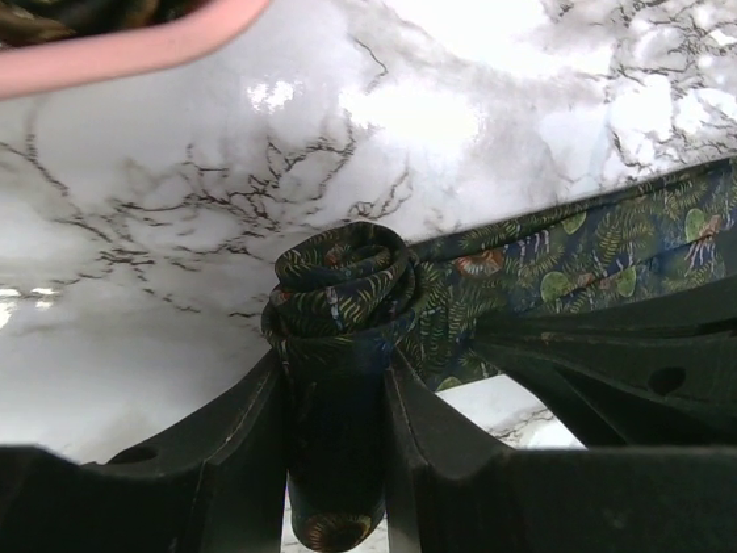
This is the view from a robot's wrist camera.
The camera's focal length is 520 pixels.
Using depth, how far is pixel (x=490, y=13) from pixel (x=379, y=415)? Roughly is fine.

around 0.15 m

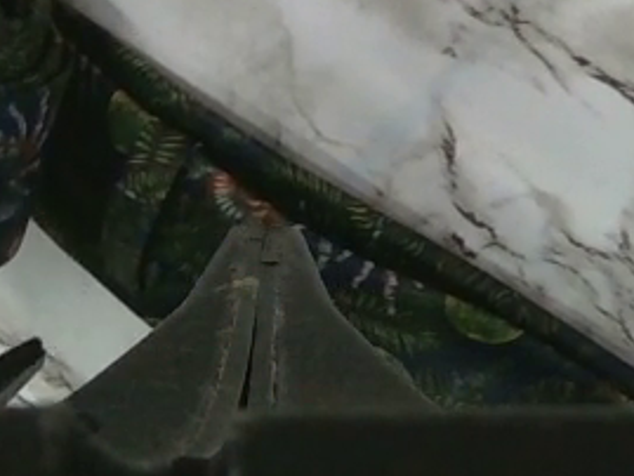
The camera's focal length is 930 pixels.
Using depth, how far is pixel (x=531, y=184) from pixel (x=126, y=220)? Roughly is fine.

around 0.09 m

